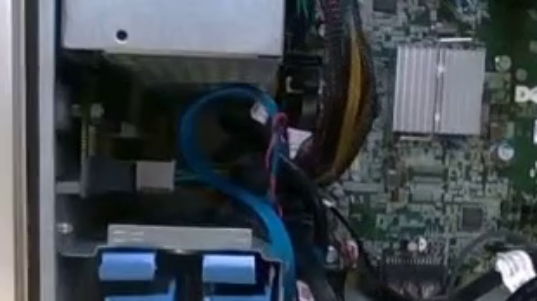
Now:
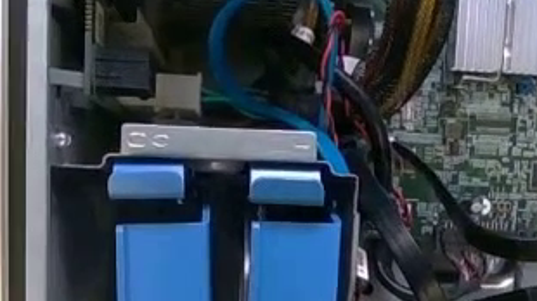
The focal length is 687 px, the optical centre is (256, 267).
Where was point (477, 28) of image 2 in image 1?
[412, 97]
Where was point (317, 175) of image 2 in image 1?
[252, 260]
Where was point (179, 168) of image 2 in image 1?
[151, 256]
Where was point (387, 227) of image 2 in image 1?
[315, 284]
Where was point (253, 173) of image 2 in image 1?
[205, 259]
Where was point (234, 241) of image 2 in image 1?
out of view
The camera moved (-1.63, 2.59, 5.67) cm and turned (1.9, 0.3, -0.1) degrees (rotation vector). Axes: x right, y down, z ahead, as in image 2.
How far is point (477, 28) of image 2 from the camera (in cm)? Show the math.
Same point in image 1: (412, 97)
Lens distortion: small
Without the rotation = (412, 97) rotated by (-1.9, -0.3, 0.1) degrees = (407, 121)
Parallax in y = 121 − 28 = 93 px
Pixels from centre = 121 − 267 = -146 px
Depth = (focal length × move down − pixels from centre × move ahead) ÷ parallax = (687 × 2.59 − (-146) × 5.67) ÷ 93 = (1779.33 − (-827.82)) ÷ 93 = 2607.15 ÷ 93 = 28.0 cm
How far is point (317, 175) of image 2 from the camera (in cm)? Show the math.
Same point in image 1: (252, 260)
Lens distortion: small
Without the rotation = (252, 260) rotated by (-1.9, -0.3, 0.1) degrees = (248, 283)
Parallax in y = 283 − 175 = 108 px
Pixels from centre = 283 − 267 = 16 px
Depth = (focal length × move down − pixels from centre × move ahead) ÷ parallax = (687 × 2.59 − 16 × 5.67) ÷ 108 = (1779.33 − 90.72) ÷ 108 = 1688.61 ÷ 108 = 15.6 cm
